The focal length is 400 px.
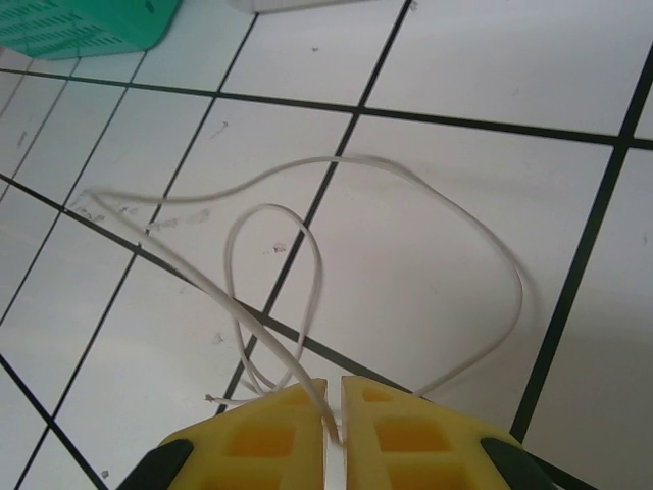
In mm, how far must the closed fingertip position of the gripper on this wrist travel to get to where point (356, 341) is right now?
53

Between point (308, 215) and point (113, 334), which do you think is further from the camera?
point (113, 334)

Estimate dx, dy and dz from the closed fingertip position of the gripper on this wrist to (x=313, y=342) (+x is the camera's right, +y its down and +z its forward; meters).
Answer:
(-0.007, 0.001, 0.060)

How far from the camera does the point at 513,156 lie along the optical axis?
0.457 ft

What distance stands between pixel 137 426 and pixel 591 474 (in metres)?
0.175

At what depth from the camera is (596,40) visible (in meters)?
0.139

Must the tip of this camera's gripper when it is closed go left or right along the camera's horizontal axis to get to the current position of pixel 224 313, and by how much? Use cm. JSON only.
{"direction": "left", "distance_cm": 4.7}

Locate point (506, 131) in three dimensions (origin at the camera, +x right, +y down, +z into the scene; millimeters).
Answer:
(65, -42, 143)

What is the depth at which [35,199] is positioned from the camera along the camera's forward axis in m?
0.301

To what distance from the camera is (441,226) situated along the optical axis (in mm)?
144

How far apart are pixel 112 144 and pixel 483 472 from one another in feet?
0.958

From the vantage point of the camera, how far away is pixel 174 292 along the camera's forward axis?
0.198 meters

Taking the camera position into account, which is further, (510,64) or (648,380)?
(510,64)

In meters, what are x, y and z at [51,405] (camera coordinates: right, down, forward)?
(-0.148, 0.084, 0.215)

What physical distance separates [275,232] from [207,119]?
0.313 ft

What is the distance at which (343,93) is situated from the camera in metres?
0.187

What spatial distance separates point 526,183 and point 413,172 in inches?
1.60

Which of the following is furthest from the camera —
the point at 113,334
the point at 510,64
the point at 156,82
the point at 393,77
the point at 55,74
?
the point at 55,74

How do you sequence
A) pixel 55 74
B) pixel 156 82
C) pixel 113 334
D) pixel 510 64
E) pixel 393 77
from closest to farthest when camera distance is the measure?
pixel 510 64 < pixel 393 77 < pixel 113 334 < pixel 156 82 < pixel 55 74

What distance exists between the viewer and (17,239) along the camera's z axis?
294 millimetres

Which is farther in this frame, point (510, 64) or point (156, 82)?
point (156, 82)

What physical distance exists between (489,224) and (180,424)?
0.148 m

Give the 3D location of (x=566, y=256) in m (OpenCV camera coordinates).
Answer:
(0.073, 0.002, 0.122)

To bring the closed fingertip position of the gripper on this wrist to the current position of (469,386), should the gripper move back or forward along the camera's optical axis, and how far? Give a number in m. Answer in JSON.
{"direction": "forward", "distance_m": 0.030}

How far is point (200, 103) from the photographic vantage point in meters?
0.239

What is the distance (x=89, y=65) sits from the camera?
0.331 m

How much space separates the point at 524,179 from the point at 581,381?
65 mm
